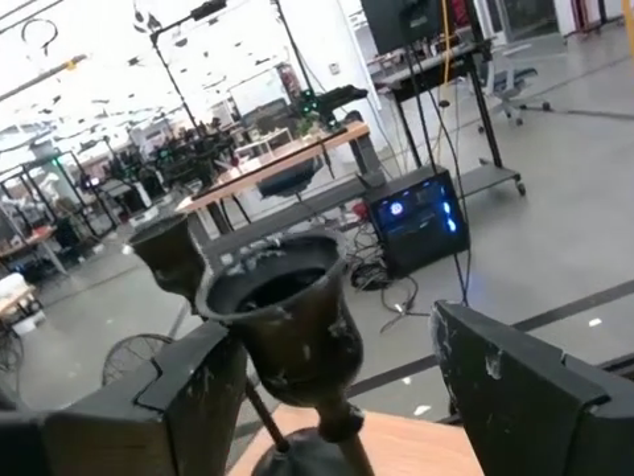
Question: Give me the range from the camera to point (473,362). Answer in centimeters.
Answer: About 8.7cm.

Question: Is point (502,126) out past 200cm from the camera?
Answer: Yes.

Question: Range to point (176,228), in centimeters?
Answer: About 18.0cm.

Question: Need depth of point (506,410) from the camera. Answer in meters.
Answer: About 0.076m.

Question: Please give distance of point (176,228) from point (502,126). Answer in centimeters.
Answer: About 470.4cm.

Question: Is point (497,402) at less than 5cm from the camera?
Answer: No.

